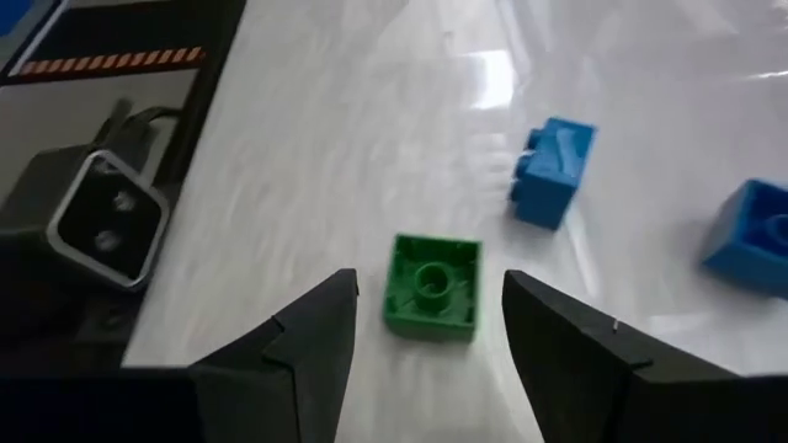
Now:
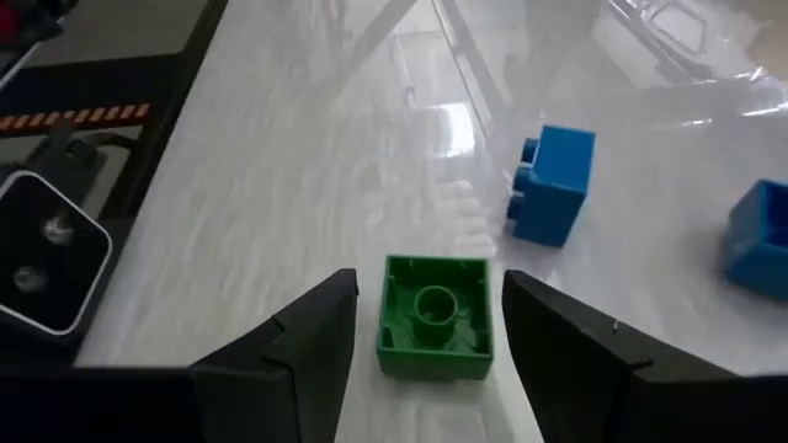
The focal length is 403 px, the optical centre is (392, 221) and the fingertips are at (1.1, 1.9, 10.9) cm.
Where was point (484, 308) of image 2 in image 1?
[474, 284]
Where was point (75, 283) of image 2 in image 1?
[139, 244]
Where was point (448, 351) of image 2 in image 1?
[442, 319]
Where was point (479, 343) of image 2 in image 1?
[468, 314]
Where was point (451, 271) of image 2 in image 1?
[448, 250]
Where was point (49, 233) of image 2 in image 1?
[118, 202]
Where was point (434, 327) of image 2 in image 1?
[430, 300]
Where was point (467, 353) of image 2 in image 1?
[458, 322]
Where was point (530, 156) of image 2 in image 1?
[534, 145]
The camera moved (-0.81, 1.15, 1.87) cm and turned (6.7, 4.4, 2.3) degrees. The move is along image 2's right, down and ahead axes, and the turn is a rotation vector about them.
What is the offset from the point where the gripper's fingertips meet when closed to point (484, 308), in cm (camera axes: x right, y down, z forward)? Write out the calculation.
Same point in image 1: (474, 284)
Lens distortion: small
Corrected for the turn = (474, 284) rotated by (-6.7, -4.4, -2.3) degrees = (447, 329)
Shift in x = 447 - 484 = -37 px
Pixels from centre = 447 - 392 = 55 px
Depth = (focal length * move right - pixels from centre * move ahead) / shift = (403 * (-0.81) - 55 * 1.87) / (-37) = (-326.43 - 102.85) / (-37) = -429.28 / (-37) = 11.6 cm
Right of the camera = (x - centre x) * depth / focal length = (484 - 392) * 11.6 / 403 = 2.6 cm
Down from the camera = (y - centre y) * depth / focal length = (308 - 221) * 11.6 / 403 = 2.5 cm
Offset = (right, down, depth) - fingertips = (2.6, 2.5, 11.6) - (1.1, 1.9, 10.9) = (1.5, 0.6, 0.7) cm
Between the fingers? yes
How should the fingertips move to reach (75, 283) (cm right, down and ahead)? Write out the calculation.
Same point in image 1: (139, 244)
Lens distortion: small
Corrected for the turn = (139, 244) rotated by (-6.7, -4.4, -2.3) degrees = (91, 306)
Shift in y = 306 - 283 = 23 px
Pixels from centre = 306 - 221 = 85 px
Depth = (focal length * move down - pixels from centre * move ahead) / shift = (403 * 1.15 - 85 * 1.87) / 23 = (463.45 - 158.95) / 23 = 304.5 / 23 = 13.2 cm
Right of the camera = (x - centre x) * depth / focal length = (75 - 392) * 13.2 / 403 = -10.4 cm
Down from the camera = (y - centre y) * depth / focal length = (283 - 221) * 13.2 / 403 = 2.0 cm
Offset = (right, down, depth) - fingertips = (-10.4, 2.0, 13.2) - (1.1, 1.9, 10.9) = (-11.5, 0.1, 2.3) cm
Between the fingers? no
